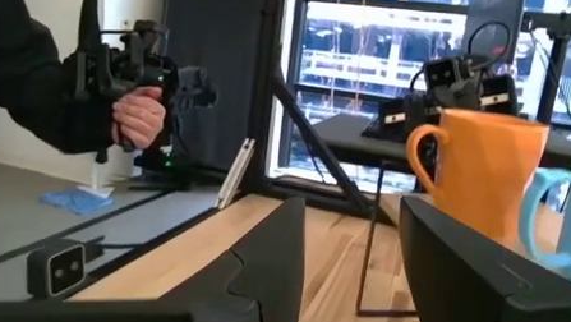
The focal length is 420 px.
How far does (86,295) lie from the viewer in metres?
0.459

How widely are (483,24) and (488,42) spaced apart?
0.113 m

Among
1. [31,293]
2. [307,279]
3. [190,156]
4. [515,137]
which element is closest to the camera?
[515,137]

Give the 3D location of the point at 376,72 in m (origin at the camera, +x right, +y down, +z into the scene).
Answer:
(0.825, -0.805, 3.676)

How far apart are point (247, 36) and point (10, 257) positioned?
7.377 ft

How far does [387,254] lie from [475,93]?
0.894 feet

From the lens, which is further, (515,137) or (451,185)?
(451,185)

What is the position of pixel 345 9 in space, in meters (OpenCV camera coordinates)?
(0.550, -1.379, 3.687)

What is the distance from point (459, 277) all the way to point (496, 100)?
528 millimetres

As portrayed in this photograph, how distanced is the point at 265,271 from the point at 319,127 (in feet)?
4.215

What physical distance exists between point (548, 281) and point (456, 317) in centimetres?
1.7

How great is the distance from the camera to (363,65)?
12.176ft

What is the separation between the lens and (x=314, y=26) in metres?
3.816

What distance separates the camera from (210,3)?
3384 mm

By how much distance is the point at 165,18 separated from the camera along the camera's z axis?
3.322 metres

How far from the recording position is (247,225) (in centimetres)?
68.8

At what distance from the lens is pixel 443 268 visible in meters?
0.076

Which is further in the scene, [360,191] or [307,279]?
[360,191]

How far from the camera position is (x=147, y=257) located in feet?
1.813

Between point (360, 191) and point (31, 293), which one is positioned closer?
point (31, 293)

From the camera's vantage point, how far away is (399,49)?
3568 millimetres

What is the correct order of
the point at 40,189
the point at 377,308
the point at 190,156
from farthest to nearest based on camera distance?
1. the point at 40,189
2. the point at 190,156
3. the point at 377,308

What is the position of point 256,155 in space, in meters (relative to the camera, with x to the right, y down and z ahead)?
(-0.056, -0.012, 0.831)
